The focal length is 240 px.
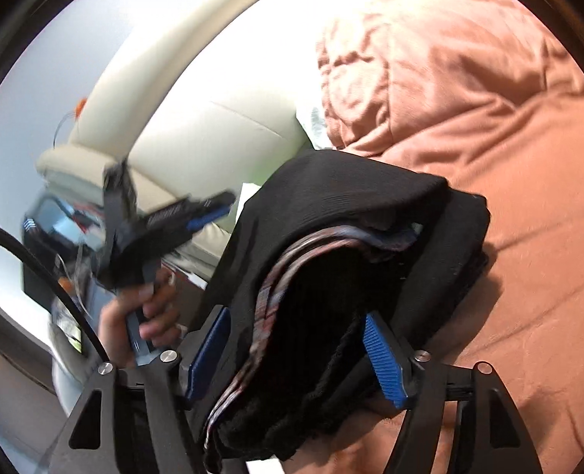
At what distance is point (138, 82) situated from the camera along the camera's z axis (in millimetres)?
414

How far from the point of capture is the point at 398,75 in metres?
0.219

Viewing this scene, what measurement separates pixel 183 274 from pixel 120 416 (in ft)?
1.711

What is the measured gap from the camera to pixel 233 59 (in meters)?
0.457

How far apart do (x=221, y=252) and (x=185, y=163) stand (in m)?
0.215

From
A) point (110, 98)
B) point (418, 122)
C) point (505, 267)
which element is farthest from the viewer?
point (110, 98)

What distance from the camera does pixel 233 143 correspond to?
48.6 cm

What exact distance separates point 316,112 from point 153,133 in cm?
37.3

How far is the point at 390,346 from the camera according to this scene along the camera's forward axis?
8.3 cm

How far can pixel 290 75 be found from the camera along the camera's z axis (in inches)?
18.76

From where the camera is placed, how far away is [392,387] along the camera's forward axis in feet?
0.227

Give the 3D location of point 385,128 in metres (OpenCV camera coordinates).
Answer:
(0.120, -0.142, 0.281)

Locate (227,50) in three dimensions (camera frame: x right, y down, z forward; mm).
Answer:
(-157, -456, 451)

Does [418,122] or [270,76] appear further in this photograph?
[270,76]

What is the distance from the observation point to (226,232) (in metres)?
0.500

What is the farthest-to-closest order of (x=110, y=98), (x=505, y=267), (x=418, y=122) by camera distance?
1. (x=110, y=98)
2. (x=418, y=122)
3. (x=505, y=267)

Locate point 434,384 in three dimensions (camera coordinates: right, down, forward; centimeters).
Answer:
(4.6, 4.7, 5.8)

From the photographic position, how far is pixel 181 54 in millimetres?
424

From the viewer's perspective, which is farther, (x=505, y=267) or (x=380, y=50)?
(x=380, y=50)

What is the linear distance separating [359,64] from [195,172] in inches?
15.56

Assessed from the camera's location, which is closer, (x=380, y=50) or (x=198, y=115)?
(x=380, y=50)

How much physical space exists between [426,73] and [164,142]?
1.710 ft

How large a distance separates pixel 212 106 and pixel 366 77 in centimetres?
34.4
